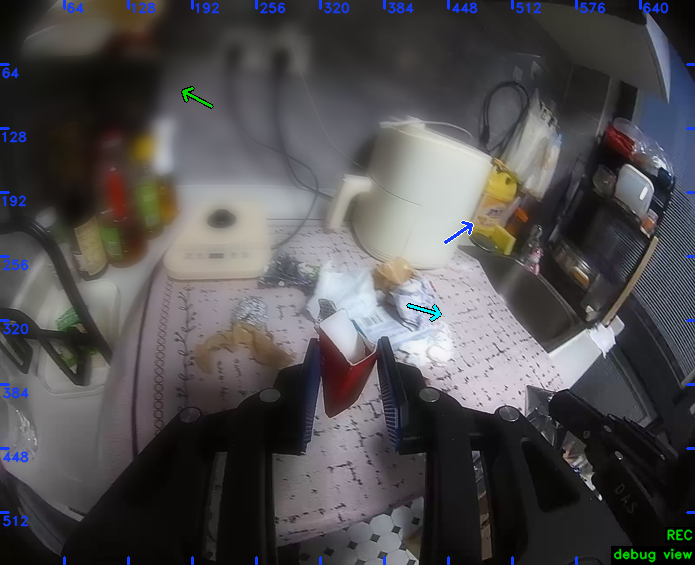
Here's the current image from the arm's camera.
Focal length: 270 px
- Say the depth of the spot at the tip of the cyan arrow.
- It's 43.6 cm away.
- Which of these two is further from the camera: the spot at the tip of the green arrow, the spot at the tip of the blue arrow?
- The spot at the tip of the blue arrow sits farther back.
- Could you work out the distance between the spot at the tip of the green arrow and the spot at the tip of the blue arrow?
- Looks like 81.8 cm.
